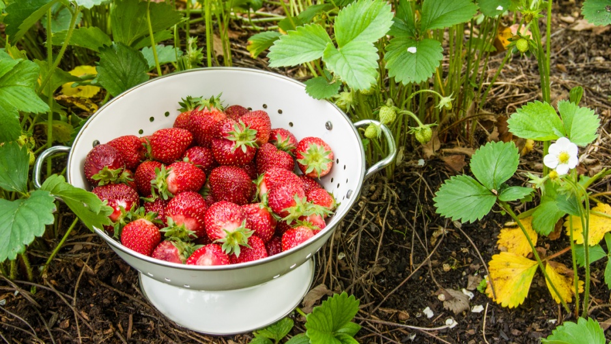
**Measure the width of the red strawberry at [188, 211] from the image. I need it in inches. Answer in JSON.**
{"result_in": 1.5}

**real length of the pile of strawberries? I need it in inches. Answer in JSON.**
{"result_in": 7.8}

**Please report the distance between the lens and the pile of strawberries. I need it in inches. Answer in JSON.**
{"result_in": 28.1}

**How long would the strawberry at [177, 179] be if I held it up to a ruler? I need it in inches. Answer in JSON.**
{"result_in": 1.8}

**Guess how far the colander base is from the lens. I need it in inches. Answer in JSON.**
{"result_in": 28.1}

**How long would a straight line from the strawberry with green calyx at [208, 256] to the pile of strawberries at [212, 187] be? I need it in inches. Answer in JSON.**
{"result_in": 3.5}

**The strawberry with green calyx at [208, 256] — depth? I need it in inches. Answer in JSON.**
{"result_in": 25.3}

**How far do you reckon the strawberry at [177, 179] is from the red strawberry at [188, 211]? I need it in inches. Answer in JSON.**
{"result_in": 1.4}

